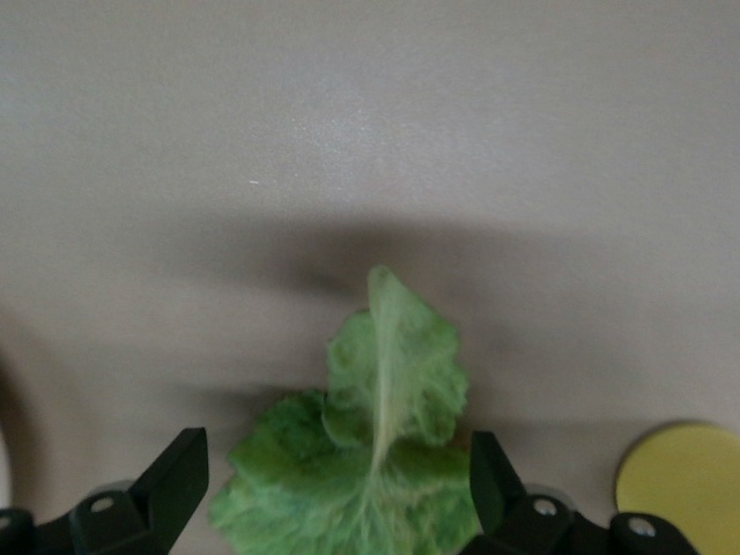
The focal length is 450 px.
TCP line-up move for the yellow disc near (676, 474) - 15 cm right; 3 cm down
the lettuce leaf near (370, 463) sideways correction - 1 cm right
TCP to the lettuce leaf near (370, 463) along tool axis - 2 cm
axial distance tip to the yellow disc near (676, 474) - 3 cm
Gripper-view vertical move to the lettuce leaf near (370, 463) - down
